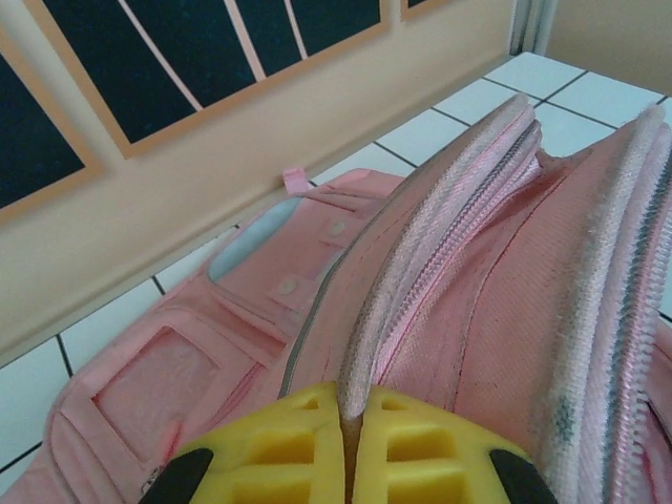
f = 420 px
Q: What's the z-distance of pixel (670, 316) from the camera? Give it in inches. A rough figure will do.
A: 12 inches.
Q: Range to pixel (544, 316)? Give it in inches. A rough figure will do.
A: 3 inches.
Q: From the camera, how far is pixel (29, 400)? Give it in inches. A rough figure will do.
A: 14 inches.
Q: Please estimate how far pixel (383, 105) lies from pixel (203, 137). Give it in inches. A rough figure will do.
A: 10 inches.
